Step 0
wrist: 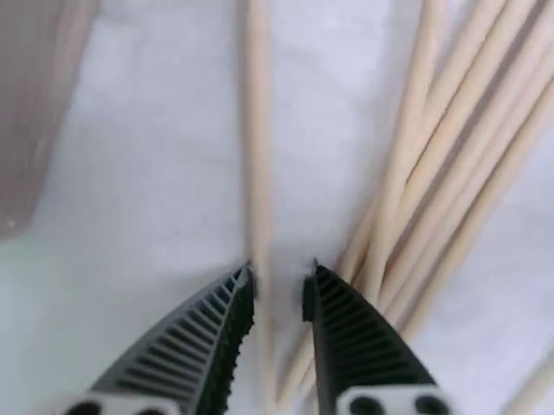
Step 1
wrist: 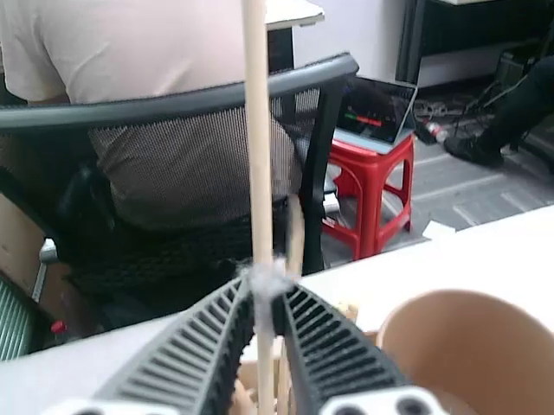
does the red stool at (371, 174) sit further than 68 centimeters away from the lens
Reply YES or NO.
YES

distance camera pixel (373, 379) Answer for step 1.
8.2 centimeters

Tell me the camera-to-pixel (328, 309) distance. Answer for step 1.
10.4 centimeters

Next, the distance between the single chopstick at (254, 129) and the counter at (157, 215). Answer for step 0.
4.0 centimeters

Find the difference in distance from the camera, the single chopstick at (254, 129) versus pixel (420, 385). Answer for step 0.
2.6 centimeters

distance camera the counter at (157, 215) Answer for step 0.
11.8 centimeters

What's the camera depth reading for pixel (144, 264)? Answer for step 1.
62.5 centimeters

